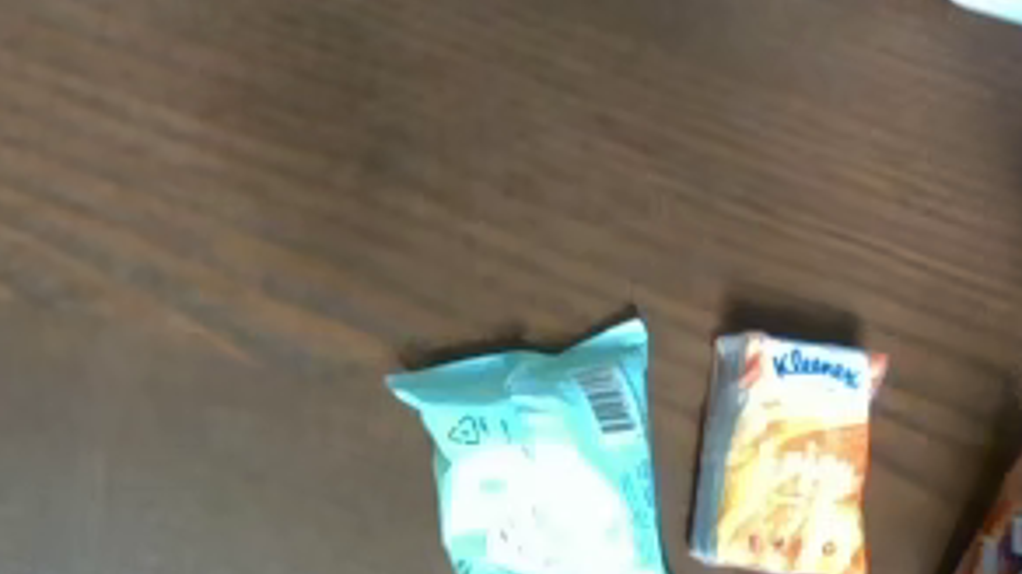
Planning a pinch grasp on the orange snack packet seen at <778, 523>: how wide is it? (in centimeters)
4.9
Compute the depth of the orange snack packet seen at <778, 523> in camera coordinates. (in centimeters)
34.8
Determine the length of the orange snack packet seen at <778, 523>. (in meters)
0.070
